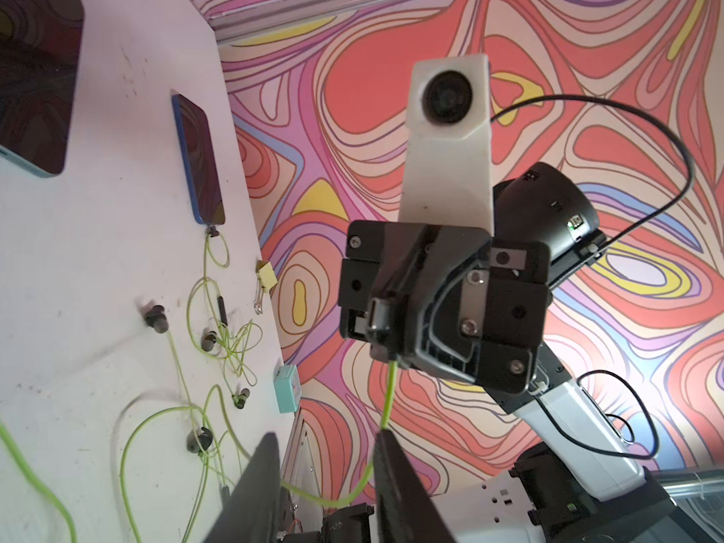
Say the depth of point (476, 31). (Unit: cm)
63.1
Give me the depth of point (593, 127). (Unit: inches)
26.3
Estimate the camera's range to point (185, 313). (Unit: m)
0.326
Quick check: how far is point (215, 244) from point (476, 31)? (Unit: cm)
59.3
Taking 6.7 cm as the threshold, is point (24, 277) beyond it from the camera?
yes
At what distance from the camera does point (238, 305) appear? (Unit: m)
0.472
